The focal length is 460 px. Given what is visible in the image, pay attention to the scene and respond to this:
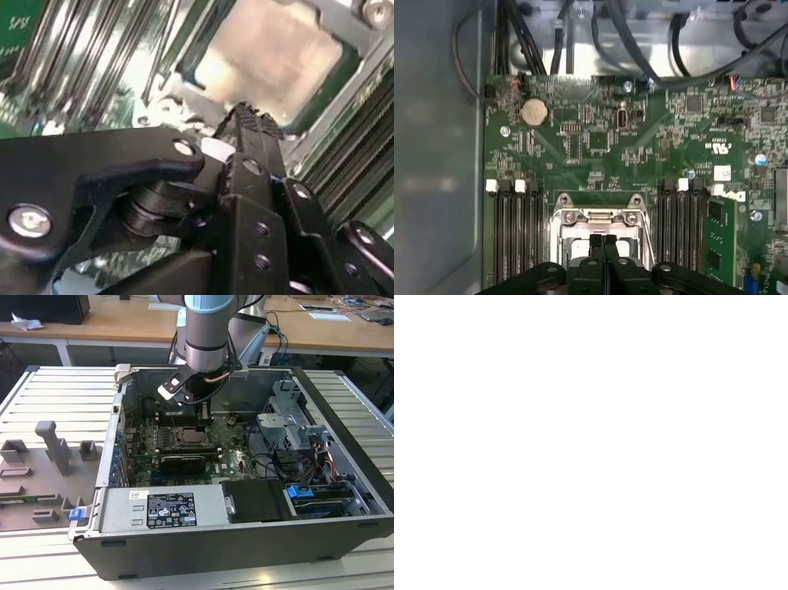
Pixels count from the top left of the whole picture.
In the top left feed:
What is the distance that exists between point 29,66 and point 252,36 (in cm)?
8.3

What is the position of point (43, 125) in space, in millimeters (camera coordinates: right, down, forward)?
(-57, -8, 173)

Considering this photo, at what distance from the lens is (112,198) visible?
0.098 metres

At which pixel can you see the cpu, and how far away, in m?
(281,50), 0.163 m

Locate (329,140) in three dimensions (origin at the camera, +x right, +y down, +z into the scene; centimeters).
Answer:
(5.5, -0.3, 18.6)

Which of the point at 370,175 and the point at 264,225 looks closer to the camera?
the point at 264,225

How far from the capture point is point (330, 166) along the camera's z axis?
193 mm

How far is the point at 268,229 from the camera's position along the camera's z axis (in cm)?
9.2

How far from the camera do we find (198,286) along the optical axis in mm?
78

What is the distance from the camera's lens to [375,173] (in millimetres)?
194

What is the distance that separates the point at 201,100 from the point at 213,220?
82 mm

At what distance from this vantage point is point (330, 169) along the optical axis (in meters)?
0.194

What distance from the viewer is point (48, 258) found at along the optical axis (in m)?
0.067

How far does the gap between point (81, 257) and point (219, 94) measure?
9.4 centimetres

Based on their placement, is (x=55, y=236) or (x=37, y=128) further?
(x=37, y=128)

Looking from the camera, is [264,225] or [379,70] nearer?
[264,225]

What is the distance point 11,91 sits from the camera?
0.566ft
